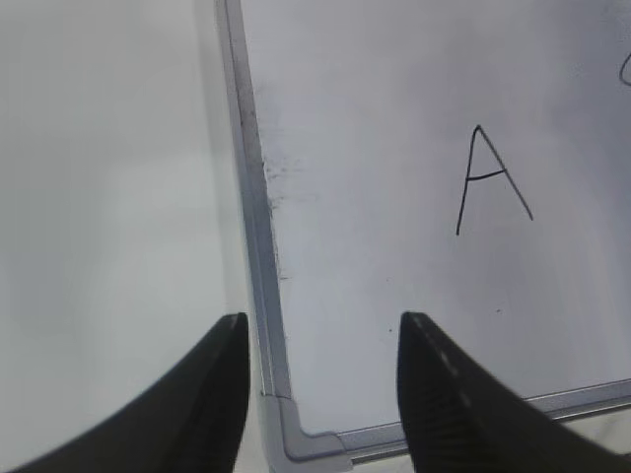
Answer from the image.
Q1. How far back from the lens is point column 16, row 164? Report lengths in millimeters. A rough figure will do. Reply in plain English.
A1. Approximately 309 millimeters.

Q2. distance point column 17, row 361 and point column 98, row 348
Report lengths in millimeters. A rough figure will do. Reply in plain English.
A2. They're about 44 millimeters apart.

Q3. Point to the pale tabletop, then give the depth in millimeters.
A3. column 108, row 197, 312 millimeters

